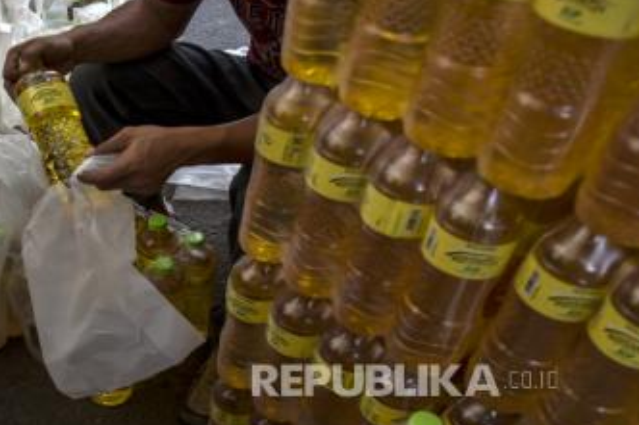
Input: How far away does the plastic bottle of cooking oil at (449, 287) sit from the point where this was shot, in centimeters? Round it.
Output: 110 centimeters
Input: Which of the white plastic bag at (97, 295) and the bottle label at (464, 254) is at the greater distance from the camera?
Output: the white plastic bag
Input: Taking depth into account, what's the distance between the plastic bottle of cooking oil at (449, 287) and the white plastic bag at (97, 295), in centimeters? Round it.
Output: 51 centimeters
